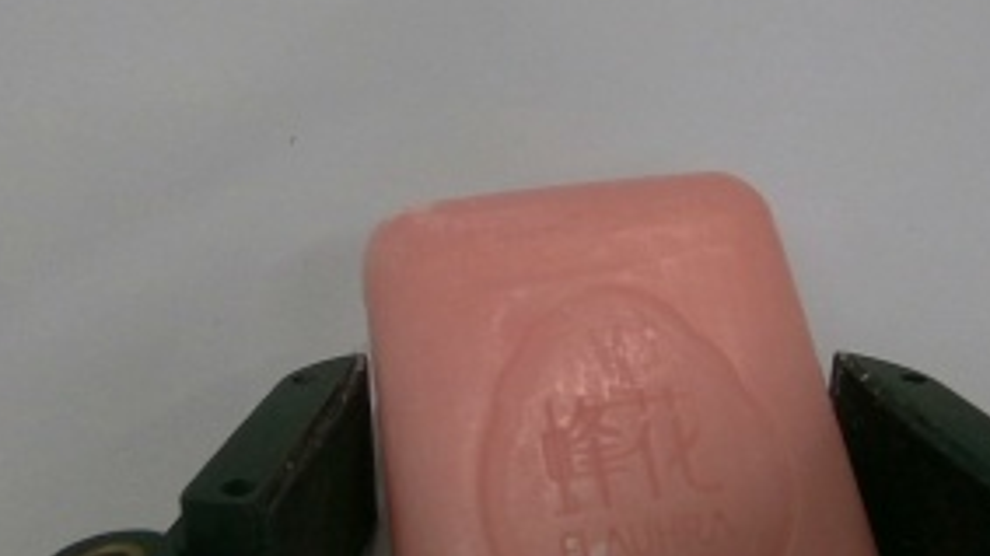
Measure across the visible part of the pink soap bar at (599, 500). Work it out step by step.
True size ≈ 4.6 cm
Opposite edges: (394, 525), (849, 470)
Apparent size = sqrt((849 - 394)^2 + (525 - 470)^2) = 458 px
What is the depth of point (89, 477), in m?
0.107
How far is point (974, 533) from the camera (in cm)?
6.9
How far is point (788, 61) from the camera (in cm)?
13.8
